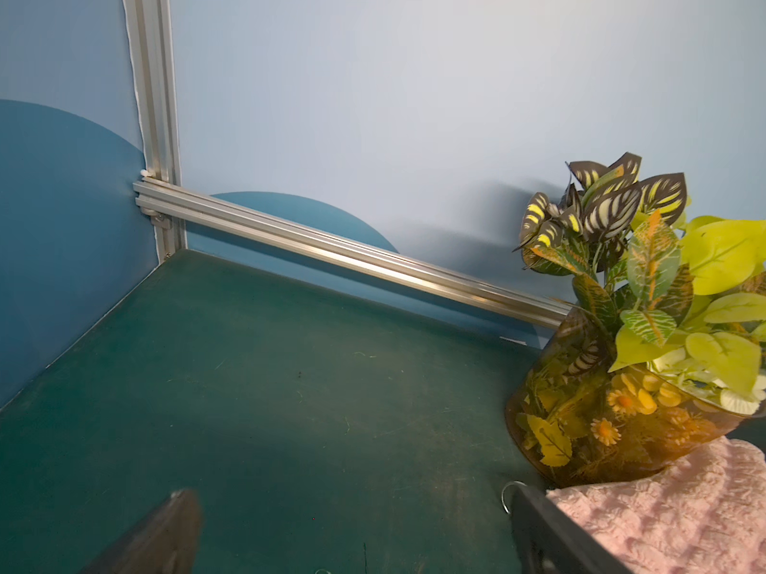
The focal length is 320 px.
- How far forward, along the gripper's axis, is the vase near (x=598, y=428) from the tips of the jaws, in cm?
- 16.4 cm or so.
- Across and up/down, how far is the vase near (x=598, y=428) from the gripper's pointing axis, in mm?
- Move 233 mm right and 143 mm down.
